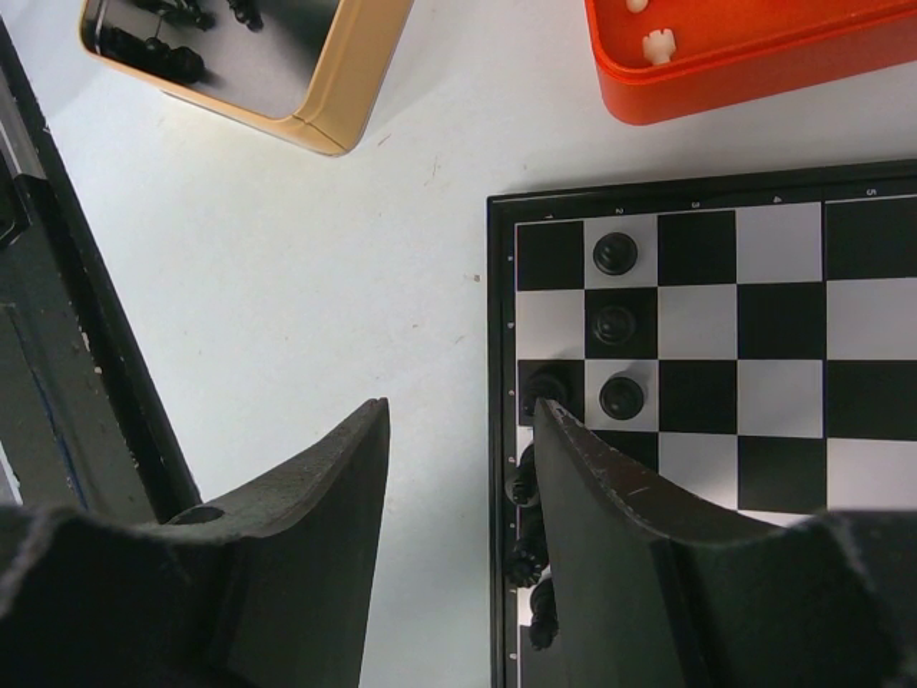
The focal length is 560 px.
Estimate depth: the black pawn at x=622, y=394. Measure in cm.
I'd say 27.1cm.
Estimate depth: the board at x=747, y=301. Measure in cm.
I'd say 25.9cm.
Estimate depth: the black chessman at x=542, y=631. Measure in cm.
I'd say 26.0cm.
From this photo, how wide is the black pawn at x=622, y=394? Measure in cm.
Just about 2.1cm.
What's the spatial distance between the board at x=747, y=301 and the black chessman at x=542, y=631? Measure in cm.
I'd say 18.1cm.
